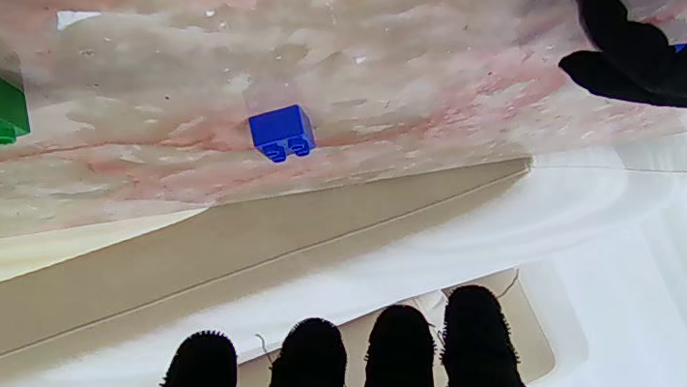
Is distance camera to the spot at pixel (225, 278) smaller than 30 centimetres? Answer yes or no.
no
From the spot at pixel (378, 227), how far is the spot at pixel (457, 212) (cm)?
9.2 centimetres
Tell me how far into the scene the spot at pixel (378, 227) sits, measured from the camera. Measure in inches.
20.4 inches
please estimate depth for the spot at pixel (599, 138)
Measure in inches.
22.2 inches
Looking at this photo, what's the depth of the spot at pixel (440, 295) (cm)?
52.1 centimetres
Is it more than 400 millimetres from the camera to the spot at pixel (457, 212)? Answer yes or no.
yes
